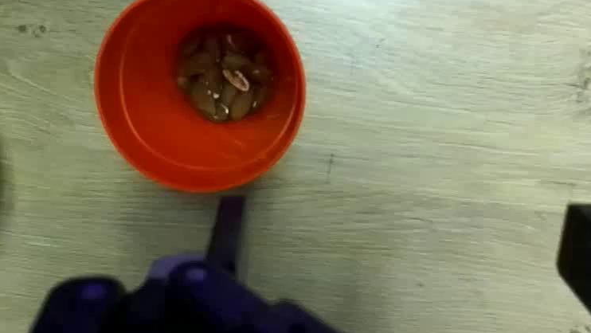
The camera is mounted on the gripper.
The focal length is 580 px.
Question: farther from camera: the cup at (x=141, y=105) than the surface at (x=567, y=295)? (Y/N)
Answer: N

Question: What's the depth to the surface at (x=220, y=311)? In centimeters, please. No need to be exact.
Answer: 10 cm

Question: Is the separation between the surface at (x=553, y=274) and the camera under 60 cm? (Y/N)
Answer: Y

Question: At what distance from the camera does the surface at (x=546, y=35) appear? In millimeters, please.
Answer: 349 mm

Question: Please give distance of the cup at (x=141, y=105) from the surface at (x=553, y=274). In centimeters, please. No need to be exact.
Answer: 28 cm

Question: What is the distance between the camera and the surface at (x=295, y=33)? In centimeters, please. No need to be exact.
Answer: 34 cm

